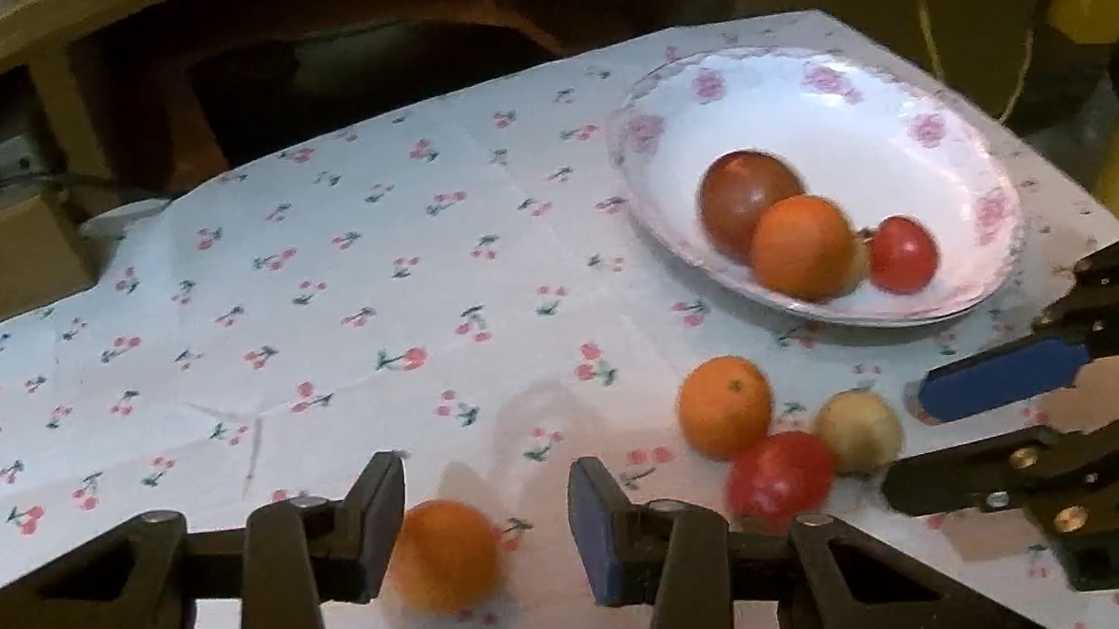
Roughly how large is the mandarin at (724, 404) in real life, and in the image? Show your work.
Physical size ≈ 3.1 cm
Edge pixels: (724, 356), (724, 460)
Size in pixels = 460 - 356 = 104 px
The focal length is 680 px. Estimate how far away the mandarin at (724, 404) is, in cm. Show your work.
Distance from the camera = focal length · physical size / size in pixels = 680 · 3.1 / 104 = 20.3 cm
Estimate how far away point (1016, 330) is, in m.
0.21
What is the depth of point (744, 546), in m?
0.10
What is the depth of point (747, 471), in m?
0.17
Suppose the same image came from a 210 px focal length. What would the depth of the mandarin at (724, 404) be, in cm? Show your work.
Distance from the camera = focal length · physical size / size in pixels = 210 · 3.1 / 104 = 6.3 cm
